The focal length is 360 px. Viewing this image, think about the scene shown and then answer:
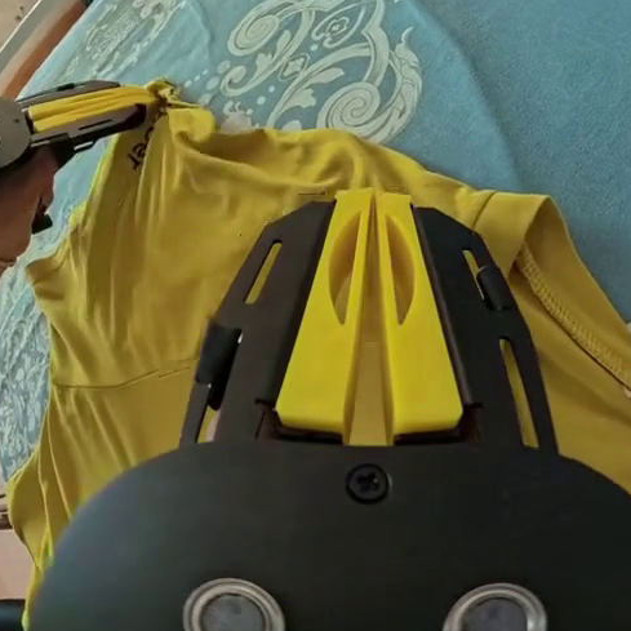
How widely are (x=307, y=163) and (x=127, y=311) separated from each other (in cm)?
23.7

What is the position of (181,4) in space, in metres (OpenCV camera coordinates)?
(-0.246, -0.478, 0.423)

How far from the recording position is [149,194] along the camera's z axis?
357 millimetres

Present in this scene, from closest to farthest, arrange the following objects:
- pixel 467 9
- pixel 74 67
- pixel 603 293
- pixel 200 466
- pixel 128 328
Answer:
pixel 200 466 → pixel 603 293 → pixel 467 9 → pixel 128 328 → pixel 74 67

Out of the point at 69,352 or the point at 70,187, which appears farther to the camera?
the point at 70,187

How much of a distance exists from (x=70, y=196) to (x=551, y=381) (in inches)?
23.53

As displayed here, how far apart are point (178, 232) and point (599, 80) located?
1.324 ft

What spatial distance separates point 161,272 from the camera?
13.22 inches

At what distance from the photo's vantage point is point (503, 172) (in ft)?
0.736

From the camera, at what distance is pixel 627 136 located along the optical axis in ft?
0.597

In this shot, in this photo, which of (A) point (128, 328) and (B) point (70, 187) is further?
(B) point (70, 187)

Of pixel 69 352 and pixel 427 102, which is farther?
pixel 69 352

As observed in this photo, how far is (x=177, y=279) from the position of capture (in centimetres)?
32.6

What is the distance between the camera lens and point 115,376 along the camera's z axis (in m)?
0.351

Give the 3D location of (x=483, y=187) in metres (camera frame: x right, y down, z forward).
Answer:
(0.122, -0.088, 0.231)

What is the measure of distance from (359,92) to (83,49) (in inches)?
26.50

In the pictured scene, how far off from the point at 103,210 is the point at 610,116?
1.709 ft

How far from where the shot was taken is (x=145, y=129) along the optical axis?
0.369 metres

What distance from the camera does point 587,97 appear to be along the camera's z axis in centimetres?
19.4

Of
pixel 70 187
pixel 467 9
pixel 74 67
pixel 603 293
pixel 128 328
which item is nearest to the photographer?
pixel 603 293

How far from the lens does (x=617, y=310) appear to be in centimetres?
19.1

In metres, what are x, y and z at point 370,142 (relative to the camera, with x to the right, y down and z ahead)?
(0.045, -0.142, 0.274)

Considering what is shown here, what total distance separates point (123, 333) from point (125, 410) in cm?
7.7
